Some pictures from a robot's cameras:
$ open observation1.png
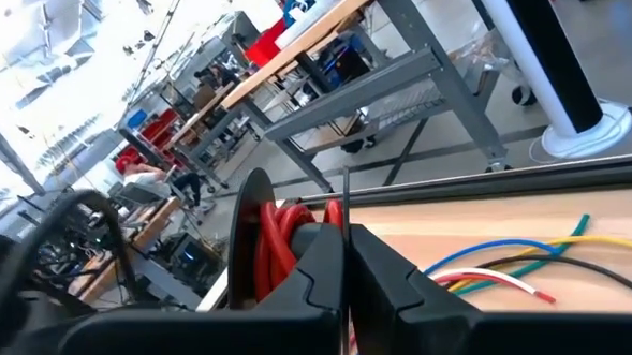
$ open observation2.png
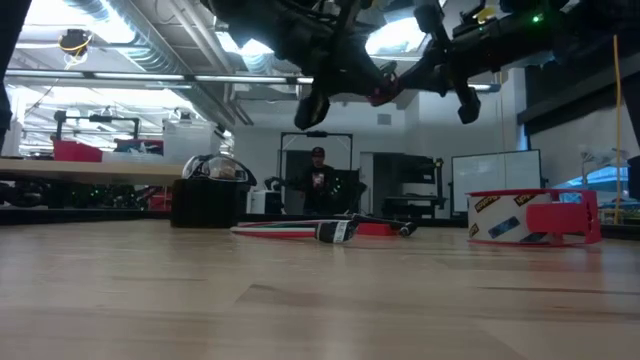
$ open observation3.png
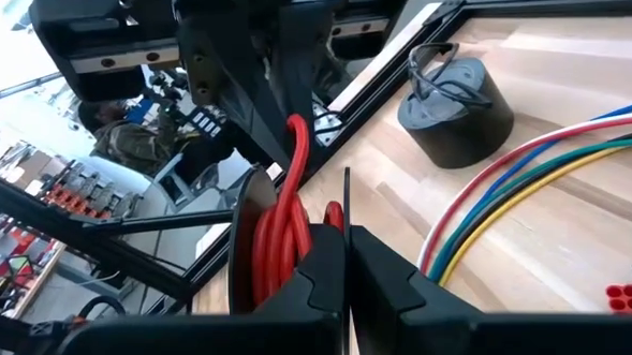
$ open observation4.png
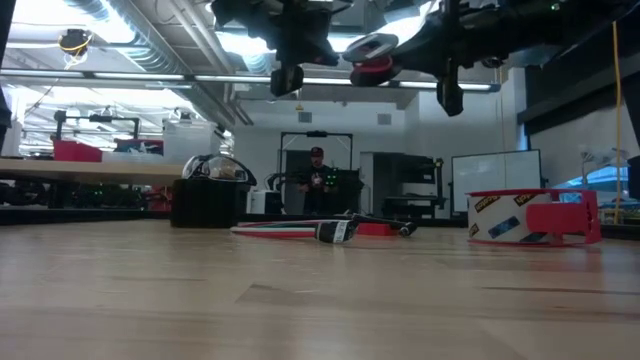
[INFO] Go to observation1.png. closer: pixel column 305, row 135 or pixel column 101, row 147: pixel column 305, row 135
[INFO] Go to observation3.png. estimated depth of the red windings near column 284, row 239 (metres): 0.1
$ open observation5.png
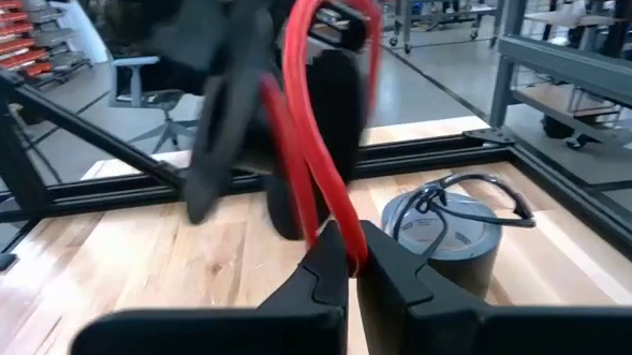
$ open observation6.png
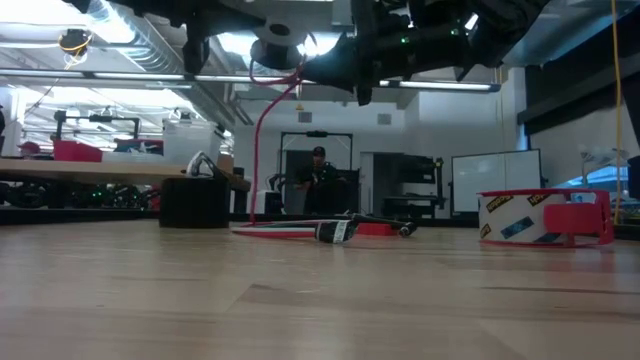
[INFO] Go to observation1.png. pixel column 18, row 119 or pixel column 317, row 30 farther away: pixel column 18, row 119
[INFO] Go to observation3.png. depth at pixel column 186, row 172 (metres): 2.3
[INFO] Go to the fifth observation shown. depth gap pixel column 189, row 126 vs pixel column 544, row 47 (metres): 1.1
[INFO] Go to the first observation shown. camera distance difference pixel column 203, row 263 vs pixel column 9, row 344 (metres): 2.5
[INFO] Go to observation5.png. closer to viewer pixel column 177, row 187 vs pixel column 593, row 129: pixel column 177, row 187
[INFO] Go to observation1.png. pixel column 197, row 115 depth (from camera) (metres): 4.8
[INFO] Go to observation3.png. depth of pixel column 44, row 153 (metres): 4.2
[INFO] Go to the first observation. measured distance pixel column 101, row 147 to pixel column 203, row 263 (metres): 3.1
